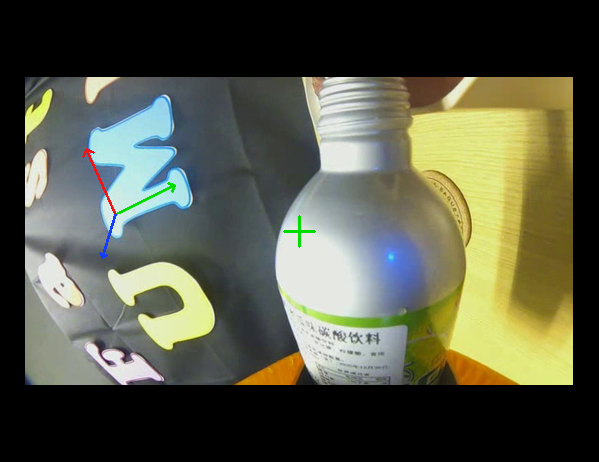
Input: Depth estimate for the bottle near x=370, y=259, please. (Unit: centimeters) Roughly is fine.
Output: 7
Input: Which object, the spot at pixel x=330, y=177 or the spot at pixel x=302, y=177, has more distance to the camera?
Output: spot at pixel x=302, y=177
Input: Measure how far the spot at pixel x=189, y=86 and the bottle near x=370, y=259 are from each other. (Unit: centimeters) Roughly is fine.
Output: 76
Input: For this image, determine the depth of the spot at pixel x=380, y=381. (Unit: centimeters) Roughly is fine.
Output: 8
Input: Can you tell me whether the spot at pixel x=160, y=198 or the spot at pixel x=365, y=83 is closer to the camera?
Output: spot at pixel x=365, y=83
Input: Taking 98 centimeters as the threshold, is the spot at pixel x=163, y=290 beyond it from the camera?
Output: No
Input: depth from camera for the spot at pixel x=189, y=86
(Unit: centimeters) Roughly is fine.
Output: 59
